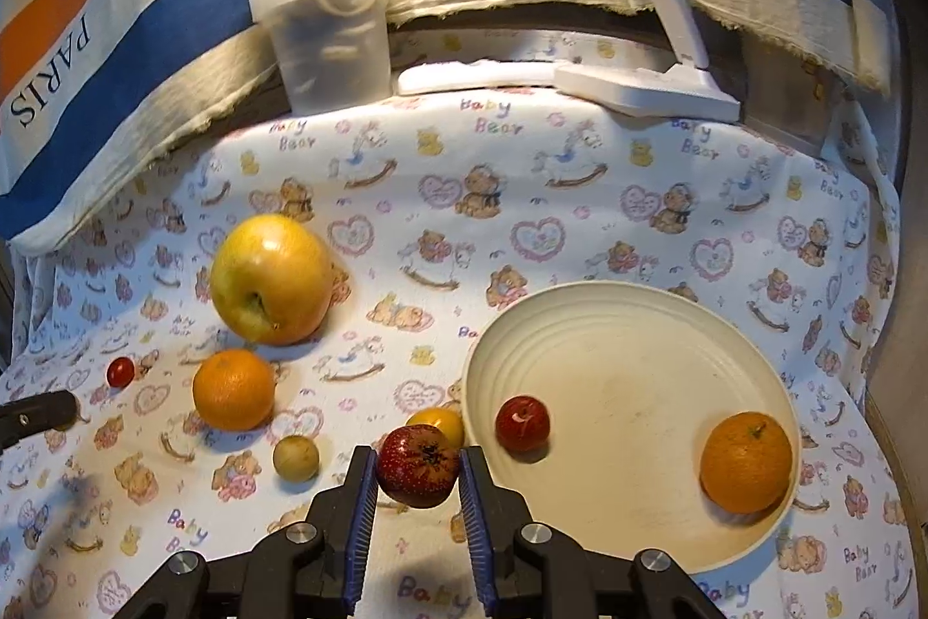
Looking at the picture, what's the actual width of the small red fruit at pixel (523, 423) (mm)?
Approximately 26 mm

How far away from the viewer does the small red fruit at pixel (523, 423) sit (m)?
Approximately 0.175 m

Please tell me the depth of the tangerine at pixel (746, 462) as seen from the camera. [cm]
Approximately 12.2 cm

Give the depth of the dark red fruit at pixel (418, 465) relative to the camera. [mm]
Approximately 113 mm

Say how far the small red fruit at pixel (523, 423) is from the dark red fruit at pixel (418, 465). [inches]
Approximately 3.1 in

